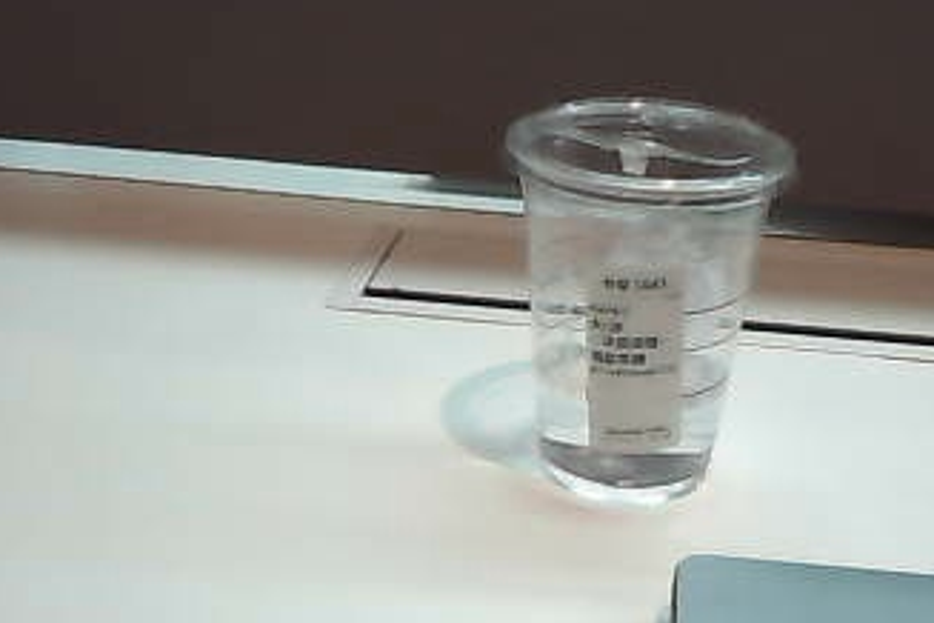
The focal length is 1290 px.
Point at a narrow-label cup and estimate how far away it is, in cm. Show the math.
Pixel: (644, 295)
Endpoints: (649, 101), (649, 495)
Size in pixels = 495 − 101 = 394 px
Actual size ≈ 13.8 cm
Distance from the camera = focal length × actual size / size in pixels = 1290 × 13.8 / 394 = 45.2 cm
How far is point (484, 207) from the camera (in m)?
0.73
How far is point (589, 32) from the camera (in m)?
0.66
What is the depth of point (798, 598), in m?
0.38
